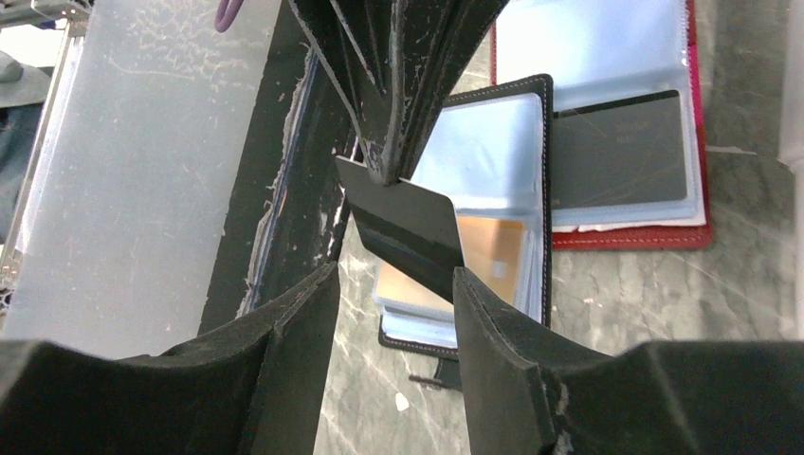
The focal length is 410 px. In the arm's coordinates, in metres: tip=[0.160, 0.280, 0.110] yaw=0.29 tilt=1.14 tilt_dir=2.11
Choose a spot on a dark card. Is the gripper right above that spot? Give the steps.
Dark card: at (408, 228)
Going straight down, the gripper lands at: (483, 289)
Gap right in the image ≈ -0.003 m
Gap up in the image ≈ 0.021 m
Image right, in the arm's axes = (cos(yaw), sin(yaw)) = (cos(0.29), sin(0.29)) = (0.958, 0.286)
Image up, in the arm's axes = (-sin(yaw), cos(yaw)) = (-0.286, 0.958)
Move = gap right * image right + gap up * image up = -0.003 * (0.958, 0.286) + 0.021 * (-0.286, 0.958) = (-0.009, 0.019) m
New position = tip + move = (0.160, 0.280) + (-0.009, 0.019) = (0.151, 0.299) m
Length of the move = sqrt((-0.009)^2 + 0.019^2) = 0.021 m
Lined up (within 0.02 m)? 0.021 >= 0.02, so no
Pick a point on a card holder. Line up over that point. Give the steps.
Card holder: at (544, 190)
Going straight down, the gripper lands at: (483, 289)
Gap right in the image ≈ 0.040 m
Gap up in the image ≈ 0.050 m
Image right, in the arm's axes = (cos(yaw), sin(yaw)) = (cos(0.29), sin(0.29)) = (0.958, 0.286)
Image up, in the arm's axes = (-sin(yaw), cos(yaw)) = (-0.286, 0.958)
Move = gap right * image right + gap up * image up = 0.040 * (0.958, 0.286) + 0.050 * (-0.286, 0.958) = (0.024, 0.059) m
New position = tip + move = (0.160, 0.280) + (0.024, 0.059) = (0.184, 0.339) m
Length of the move = sqrt(0.024^2 + 0.059^2) = 0.064 m
Lined up before the move (within 0.02 m)? 0.064 >= 0.02, so no
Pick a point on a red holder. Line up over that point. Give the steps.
Red holder: at (626, 238)
Going straight down, the gripper lands at: (483, 289)
Gap right in the image ≈ 0.076 m
Gap up in the image ≈ 0.022 m
Image right, in the arm's axes = (cos(yaw), sin(yaw)) = (cos(0.29), sin(0.29)) = (0.958, 0.286)
Image up, in the arm's axes = (-sin(yaw), cos(yaw)) = (-0.286, 0.958)
Move = gap right * image right + gap up * image up = 0.076 * (0.958, 0.286) + 0.022 * (-0.286, 0.958) = (0.067, 0.043) m
New position = tip + move = (0.160, 0.280) + (0.067, 0.043) = (0.227, 0.323) m
Length of the move = sqrt(0.067^2 + 0.043^2) = 0.080 m
Lined up before the move (within 0.02 m)? 0.080 >= 0.02, so no
